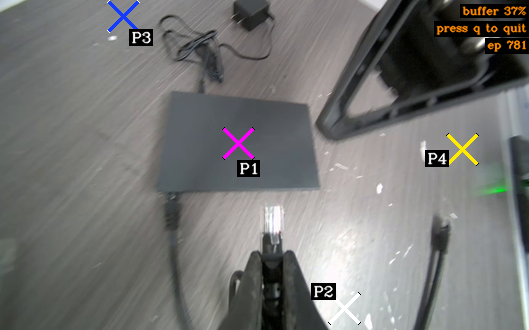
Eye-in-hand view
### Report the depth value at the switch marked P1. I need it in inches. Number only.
7.7

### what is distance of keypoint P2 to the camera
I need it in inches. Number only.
7.3

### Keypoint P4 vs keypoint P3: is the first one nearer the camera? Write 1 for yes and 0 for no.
0

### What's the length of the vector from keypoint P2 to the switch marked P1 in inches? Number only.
7.4

